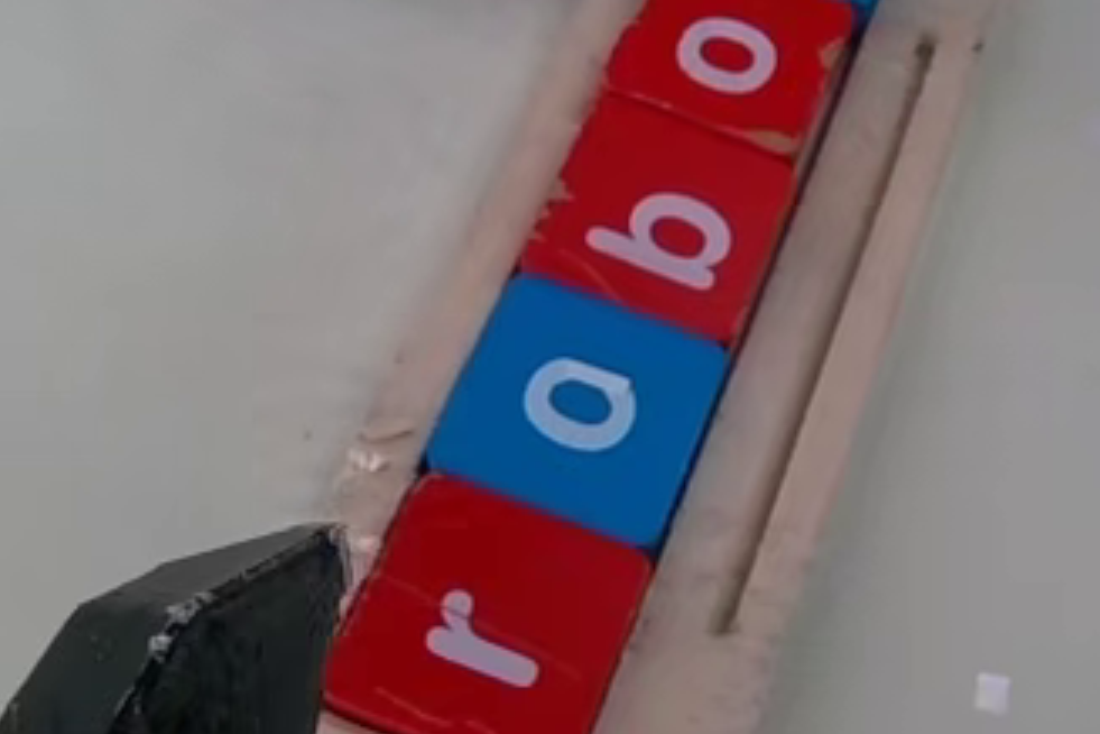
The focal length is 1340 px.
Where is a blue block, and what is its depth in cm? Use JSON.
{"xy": [583, 398], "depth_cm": 17.1}
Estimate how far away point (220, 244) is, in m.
0.18
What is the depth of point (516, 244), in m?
0.18
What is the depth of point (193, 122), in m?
0.19
